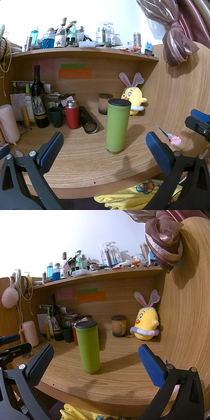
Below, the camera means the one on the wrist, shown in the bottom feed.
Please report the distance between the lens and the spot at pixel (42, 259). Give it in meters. Roughly 0.68 m.
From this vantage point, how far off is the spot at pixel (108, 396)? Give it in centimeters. Roughly 20 cm.
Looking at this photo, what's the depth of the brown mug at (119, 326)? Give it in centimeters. Roughly 56 cm.
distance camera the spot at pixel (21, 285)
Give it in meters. Roughly 0.40 m.
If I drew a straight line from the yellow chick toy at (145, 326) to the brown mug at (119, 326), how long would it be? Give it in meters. Roughly 0.16 m.
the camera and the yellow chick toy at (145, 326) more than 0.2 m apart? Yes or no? Yes.
